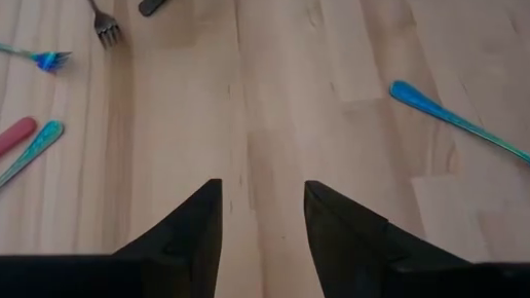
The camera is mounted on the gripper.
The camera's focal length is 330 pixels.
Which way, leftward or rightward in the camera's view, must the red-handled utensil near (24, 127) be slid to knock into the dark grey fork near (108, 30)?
rightward

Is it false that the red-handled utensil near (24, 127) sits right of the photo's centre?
yes

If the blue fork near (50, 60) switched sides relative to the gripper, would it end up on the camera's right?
yes

